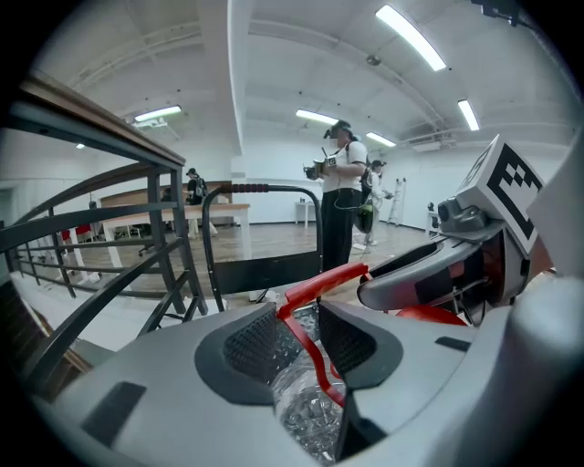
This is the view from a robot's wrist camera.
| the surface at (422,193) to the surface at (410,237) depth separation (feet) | 2.2 |
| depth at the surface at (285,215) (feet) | 14.8 |
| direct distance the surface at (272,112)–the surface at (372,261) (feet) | 13.6 |
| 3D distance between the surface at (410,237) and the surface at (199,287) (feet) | 13.9 |
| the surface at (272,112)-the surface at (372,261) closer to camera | surface at (372,261) |
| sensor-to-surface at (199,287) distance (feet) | 2.2 |
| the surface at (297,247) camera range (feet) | 7.7 |
